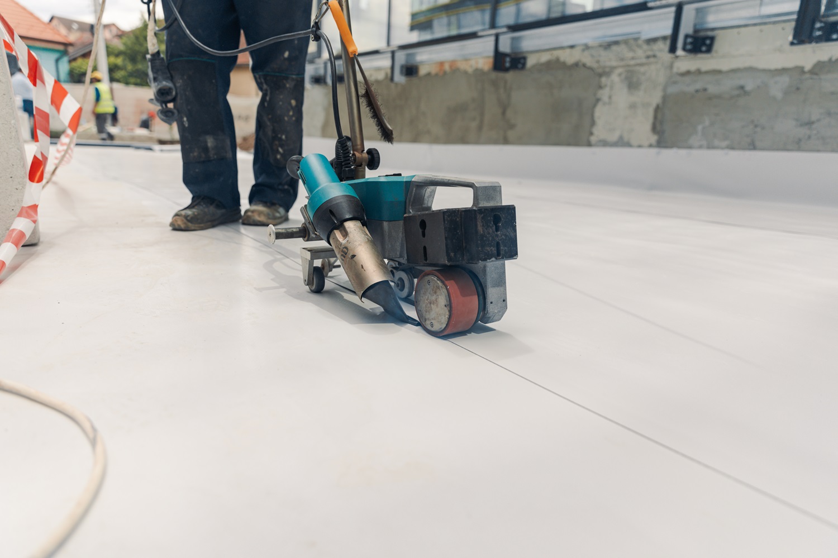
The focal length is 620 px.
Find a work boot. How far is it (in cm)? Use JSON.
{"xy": [203, 214], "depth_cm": 172.8}
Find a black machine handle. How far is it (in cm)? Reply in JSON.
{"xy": [432, 182], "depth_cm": 93.5}
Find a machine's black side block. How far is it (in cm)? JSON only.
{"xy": [461, 235], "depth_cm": 88.0}
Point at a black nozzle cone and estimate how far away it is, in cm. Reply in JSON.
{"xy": [388, 301], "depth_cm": 99.0}
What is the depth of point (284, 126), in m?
1.772
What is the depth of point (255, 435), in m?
0.689
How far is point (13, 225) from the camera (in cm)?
127.8
